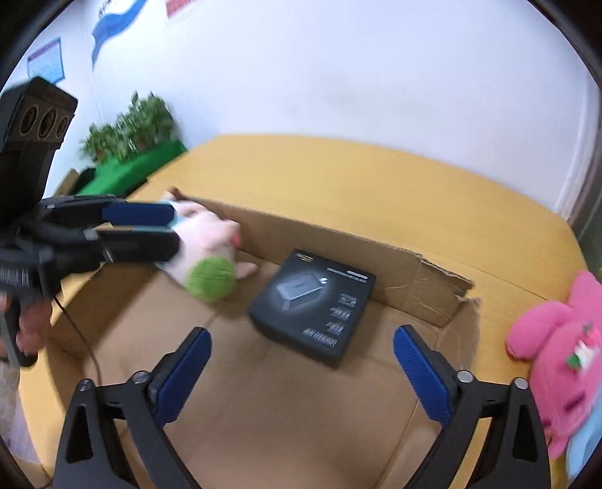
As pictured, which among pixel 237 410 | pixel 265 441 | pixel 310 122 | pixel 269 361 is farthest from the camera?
pixel 310 122

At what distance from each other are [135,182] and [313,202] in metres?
1.053

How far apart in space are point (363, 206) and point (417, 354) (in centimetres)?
31.4

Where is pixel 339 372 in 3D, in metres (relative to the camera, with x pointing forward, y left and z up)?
(0.192, -0.036, -0.101)

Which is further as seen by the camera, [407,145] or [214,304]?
[407,145]

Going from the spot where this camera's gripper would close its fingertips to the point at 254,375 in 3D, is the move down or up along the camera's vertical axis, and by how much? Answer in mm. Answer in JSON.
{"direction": "down", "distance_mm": 71}

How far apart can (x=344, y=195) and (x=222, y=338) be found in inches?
11.90

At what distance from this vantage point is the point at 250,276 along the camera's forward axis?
28.2 cm

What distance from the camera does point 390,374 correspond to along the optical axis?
0.182 m

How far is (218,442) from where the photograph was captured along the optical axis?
0.152 metres

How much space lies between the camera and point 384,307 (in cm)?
23.2

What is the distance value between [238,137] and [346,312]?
2.540ft

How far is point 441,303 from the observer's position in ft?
0.624

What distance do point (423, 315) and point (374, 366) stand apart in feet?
0.245

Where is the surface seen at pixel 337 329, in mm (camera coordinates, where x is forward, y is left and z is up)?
(179, -30, -55)

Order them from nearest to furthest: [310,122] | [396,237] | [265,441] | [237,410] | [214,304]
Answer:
[265,441]
[237,410]
[214,304]
[396,237]
[310,122]

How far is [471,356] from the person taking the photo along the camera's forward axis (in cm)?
11.9

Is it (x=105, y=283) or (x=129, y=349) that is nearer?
(x=129, y=349)

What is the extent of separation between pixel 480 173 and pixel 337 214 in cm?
49.5

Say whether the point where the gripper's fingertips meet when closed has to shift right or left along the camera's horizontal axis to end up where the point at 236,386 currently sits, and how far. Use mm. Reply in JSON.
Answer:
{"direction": "left", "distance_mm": 62}

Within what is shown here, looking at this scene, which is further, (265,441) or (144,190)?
(144,190)

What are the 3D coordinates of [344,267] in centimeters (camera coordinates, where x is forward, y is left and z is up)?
(21.8, -4.2, -0.6)

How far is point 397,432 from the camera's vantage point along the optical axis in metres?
0.146

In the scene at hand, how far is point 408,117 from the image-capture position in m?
0.489

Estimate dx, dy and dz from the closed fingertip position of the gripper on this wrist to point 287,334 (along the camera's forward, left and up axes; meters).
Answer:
(0.053, 0.012, -0.024)

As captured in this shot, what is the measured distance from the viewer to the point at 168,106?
0.856 meters

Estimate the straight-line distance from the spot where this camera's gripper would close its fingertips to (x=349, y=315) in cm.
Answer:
7.0
